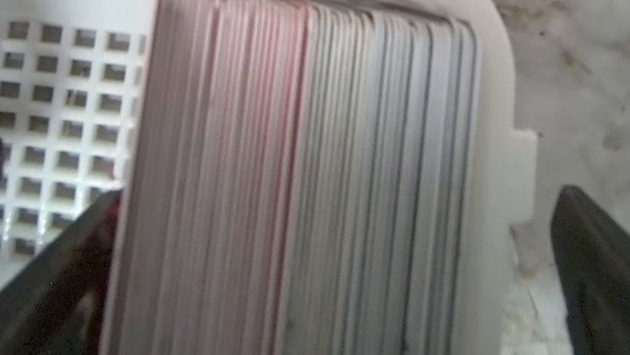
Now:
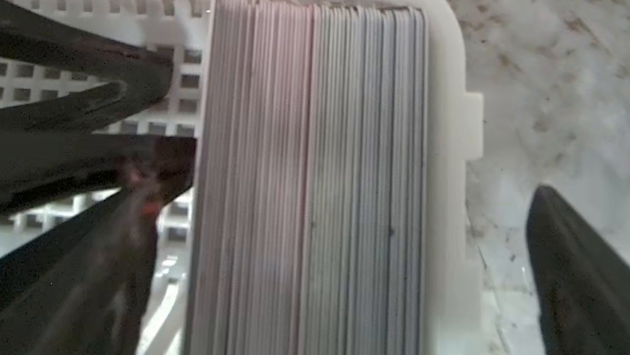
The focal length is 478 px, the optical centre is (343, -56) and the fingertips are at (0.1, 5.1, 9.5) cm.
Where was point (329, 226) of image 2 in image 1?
[313, 329]
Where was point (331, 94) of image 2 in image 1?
[327, 141]
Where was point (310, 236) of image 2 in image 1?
[284, 340]
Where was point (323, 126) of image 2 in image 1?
[313, 187]
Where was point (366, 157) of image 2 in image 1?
[373, 238]
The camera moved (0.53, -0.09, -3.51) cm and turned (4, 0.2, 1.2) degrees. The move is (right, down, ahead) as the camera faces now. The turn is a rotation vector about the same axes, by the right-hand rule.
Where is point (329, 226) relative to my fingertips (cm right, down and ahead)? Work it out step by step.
Same point in image 1: (313, 329)
Lens distortion: small
Corrected for the turn = (313, 329) rotated by (-4, -0.2, -1.2) degrees = (318, 388)
Disparity in y = 388 - 226 = 162 px
Pixels from centre = 388 - (-56) = 444 px
Depth = (focal length * move down - pixels from centre * move ahead) / disparity = (478 * (-0.09) - 444 * (-3.51)) / 162 = (-43.02 - (-1558.44)) / 162 = 1515.42 / 162 = 9.4 cm
Right of the camera ~ -0.3 cm
Down from the camera ~ 5.2 cm
From the fingertips = (right, down, depth) - fingertips = (-0.3, 5.2, 9.4) - (0.1, 5.1, 9.5) = (-0.4, 0.1, -0.1) cm
Is that point where the fingertips would close? yes
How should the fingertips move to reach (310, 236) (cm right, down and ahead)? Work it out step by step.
Same point in image 1: (284, 340)
Lens distortion: small
Corrected for the turn = (284, 340) rotated by (-4, -0.2, -1.2) degrees = (288, 401)
Disparity in y = 401 - 236 = 165 px
Pixels from centre = 401 - (-56) = 457 px
Depth = (focal length * move down - pixels from centre * move ahead) / disparity = (478 * (-0.09) - 457 * (-3.51)) / 165 = (-43.02 - (-1604.07)) / 165 = 1561.05 / 165 = 9.5 cm
Right of the camera ~ -0.7 cm
Down from the camera ~ 5.4 cm
From the fingertips = (right, down, depth) - fingertips = (-0.7, 5.4, 9.5) - (0.1, 5.1, 9.5) = (-0.8, 0.3, 0.0) cm
Is that point where the fingertips would close? yes
